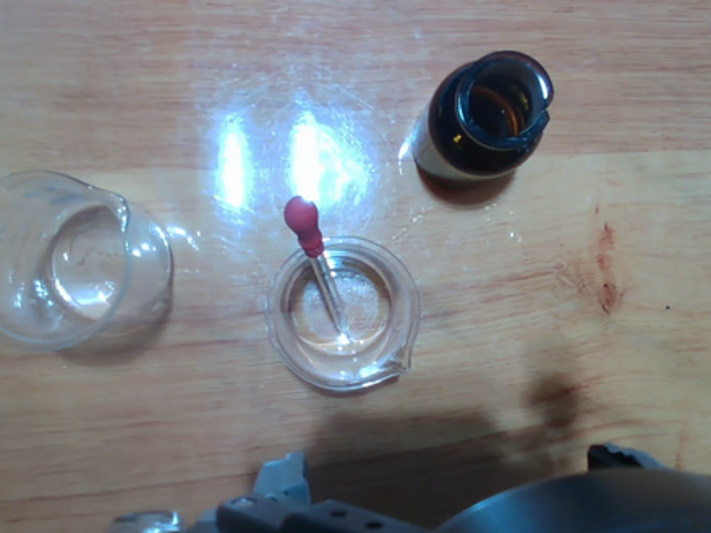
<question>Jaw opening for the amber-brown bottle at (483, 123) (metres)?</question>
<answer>approximately 0.053 metres</answer>
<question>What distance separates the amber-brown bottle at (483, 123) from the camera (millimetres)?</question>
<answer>approximately 327 millimetres</answer>
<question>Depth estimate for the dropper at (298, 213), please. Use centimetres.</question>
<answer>approximately 30.0 centimetres</answer>
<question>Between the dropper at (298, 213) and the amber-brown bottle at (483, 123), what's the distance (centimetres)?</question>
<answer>approximately 9.6 centimetres</answer>
